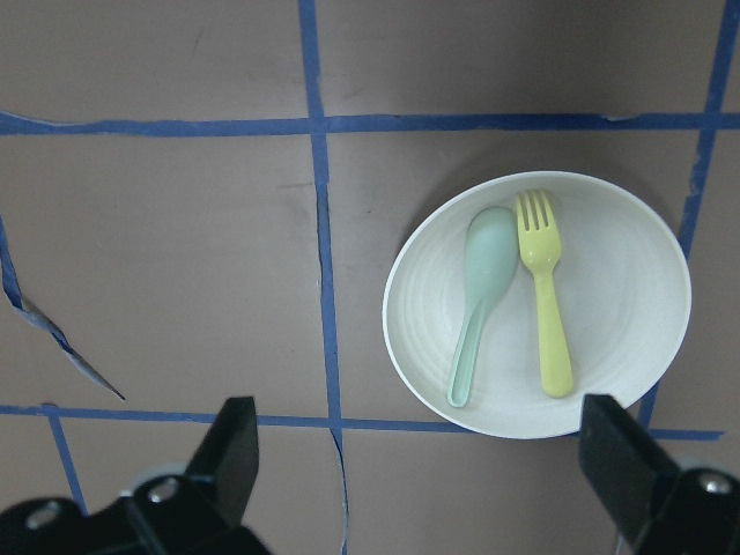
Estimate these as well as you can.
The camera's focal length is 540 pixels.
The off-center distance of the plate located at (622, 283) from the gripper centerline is 13.7 centimeters right.
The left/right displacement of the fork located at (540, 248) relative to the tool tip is 8.1 centimeters right.
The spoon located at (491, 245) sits 18.2 centimeters from the gripper's fingertips.
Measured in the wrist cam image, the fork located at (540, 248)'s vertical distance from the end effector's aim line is 2.0 centimeters up.
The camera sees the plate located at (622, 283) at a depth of 33.9 centimeters.
